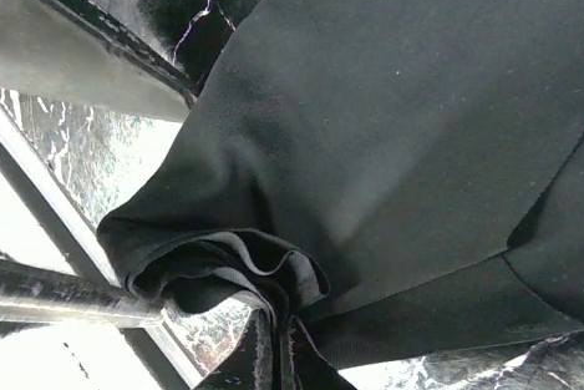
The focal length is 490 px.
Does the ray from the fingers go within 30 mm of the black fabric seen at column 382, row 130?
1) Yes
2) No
2

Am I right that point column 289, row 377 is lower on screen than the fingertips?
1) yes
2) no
1

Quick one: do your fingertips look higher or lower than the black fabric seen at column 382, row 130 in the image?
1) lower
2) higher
1

